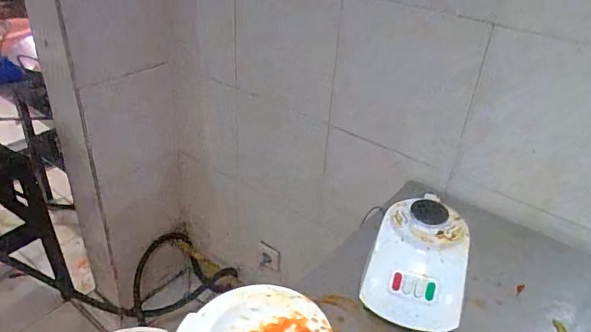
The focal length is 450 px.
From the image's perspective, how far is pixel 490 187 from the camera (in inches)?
35.10

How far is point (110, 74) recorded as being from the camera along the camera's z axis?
4.001ft

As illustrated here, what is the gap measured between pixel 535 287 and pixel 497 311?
0.302 ft

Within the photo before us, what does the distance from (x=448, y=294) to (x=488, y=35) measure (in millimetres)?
448

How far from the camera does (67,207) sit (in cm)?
213.6

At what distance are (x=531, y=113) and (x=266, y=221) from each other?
852mm

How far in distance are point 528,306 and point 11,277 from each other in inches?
73.51

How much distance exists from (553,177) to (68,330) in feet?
5.602

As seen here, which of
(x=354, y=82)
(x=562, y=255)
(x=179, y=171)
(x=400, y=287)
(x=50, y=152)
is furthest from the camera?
(x=50, y=152)

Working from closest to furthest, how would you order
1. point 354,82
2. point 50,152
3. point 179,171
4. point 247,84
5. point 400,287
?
point 400,287 < point 354,82 < point 247,84 < point 179,171 < point 50,152

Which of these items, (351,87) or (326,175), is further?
(326,175)

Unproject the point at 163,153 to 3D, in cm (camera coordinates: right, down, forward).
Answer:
(-40.1, -3.9, 137.5)

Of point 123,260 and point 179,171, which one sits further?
point 123,260

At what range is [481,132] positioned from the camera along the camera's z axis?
863 millimetres

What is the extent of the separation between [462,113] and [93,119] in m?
1.040

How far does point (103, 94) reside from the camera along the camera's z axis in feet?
4.135

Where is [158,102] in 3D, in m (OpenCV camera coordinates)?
(-0.374, -0.174, 1.238)

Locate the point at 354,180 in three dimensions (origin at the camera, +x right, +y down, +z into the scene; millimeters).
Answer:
(144, 36, 1100)

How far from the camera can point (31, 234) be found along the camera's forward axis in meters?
1.551

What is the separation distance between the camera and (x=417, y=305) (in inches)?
23.90

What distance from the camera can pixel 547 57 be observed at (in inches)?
29.30

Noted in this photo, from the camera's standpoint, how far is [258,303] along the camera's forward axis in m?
0.370

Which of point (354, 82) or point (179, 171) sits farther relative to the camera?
point (179, 171)
